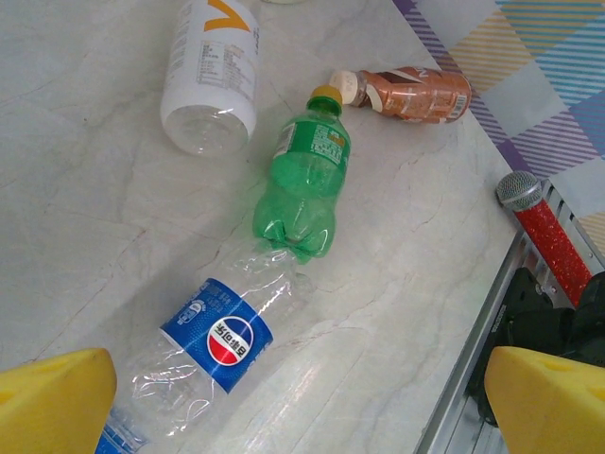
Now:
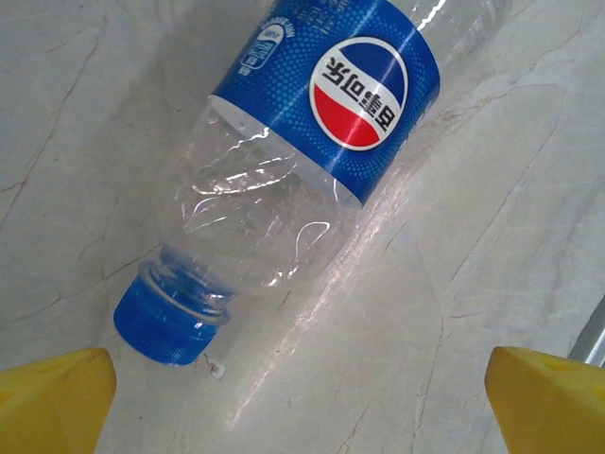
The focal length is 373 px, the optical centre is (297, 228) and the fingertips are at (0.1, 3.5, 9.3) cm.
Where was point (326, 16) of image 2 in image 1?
[220, 305]
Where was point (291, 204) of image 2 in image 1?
[190, 389]
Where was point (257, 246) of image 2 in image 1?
[168, 410]
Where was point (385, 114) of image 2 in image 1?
[241, 350]
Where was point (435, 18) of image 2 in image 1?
[266, 310]
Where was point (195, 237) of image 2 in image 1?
[136, 403]
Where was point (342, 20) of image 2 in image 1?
[226, 308]
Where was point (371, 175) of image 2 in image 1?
[232, 378]
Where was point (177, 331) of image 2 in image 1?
out of view
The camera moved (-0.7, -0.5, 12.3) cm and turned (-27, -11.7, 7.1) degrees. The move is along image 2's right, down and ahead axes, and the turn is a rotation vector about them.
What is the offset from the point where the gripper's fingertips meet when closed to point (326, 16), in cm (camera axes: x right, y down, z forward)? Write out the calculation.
In image 1: (220, 305)
Lens distortion: small
Without the rotation = (220, 305) rotated by (27, 11.7, -7.1) degrees = (297, 130)
Parallax in y = 130 − 16 = 114 px
Pixels from centre = 130 − 228 = -98 px
Depth = (focal length × move down − pixels from centre × move ahead) ÷ parallax = (373 × (-0.5) − (-98) × 12.3) ÷ 114 = (-186.5 − (-1205.4)) ÷ 114 = 1018.9 ÷ 114 = 8.9 cm
Right of the camera = (x − centre x) × depth ÷ focal length = (326 − 297) × 8.9 ÷ 373 = 0.7 cm
Down from the camera = (y − centre y) × depth ÷ focal length = (16 − 228) × 8.9 ÷ 373 = -5.1 cm
From the fingertips = (right, down, depth) − fingertips = (0.7, -5.1, 8.9) − (0.1, 3.5, 9.3) = (0.6, -8.6, -0.4) cm
Between the fingers? no
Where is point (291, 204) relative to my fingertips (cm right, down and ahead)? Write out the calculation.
In image 1: (190, 389)
Lens distortion: small
Without the rotation = (190, 389) rotated by (27, 11.7, -7.1) degrees = (283, 208)
Parallax in x = 283 − 291 = -8 px, too small to triangulate
Depth ≈ 10.0 cm
Right of the camera = (x − centre x) × depth ÷ focal length = (291 − 297) × 10.0 ÷ 373 = -0.2 cm
Down from the camera = (y − centre y) × depth ÷ focal length = (204 − 228) × 10.0 ÷ 373 = -0.6 cm
From the fingertips = (right, down, depth) − fingertips = (-0.2, -0.6, 10.0) − (0.1, 3.5, 9.3) = (-0.3, -4.1, 0.7) cm
Between the fingers? no
